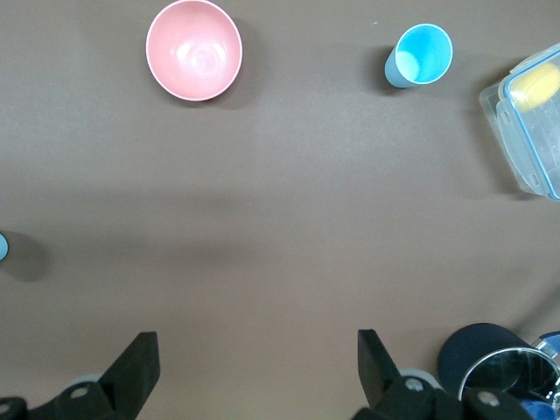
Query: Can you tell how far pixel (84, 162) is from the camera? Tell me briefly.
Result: The depth is 55.3 cm.
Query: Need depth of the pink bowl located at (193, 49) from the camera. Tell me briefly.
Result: Its depth is about 51.0 cm.
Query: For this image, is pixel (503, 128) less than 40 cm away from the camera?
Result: No.
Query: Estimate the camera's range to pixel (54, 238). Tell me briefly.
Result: I'd say 57.4 cm.
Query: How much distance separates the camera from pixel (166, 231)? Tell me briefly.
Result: About 57.2 cm.
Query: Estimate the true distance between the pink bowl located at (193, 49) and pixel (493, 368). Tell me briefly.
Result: I get 71.8 cm.
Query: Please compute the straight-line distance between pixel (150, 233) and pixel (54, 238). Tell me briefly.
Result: I get 16.5 cm.
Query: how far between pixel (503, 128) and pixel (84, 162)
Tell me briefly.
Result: ~65.9 cm
